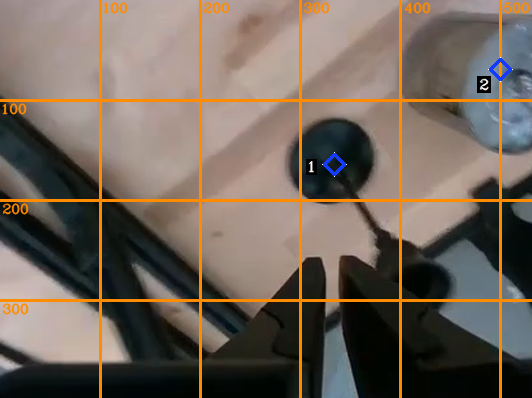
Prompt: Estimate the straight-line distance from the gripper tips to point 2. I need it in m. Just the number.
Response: 0.171

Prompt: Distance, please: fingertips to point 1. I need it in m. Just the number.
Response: 0.219

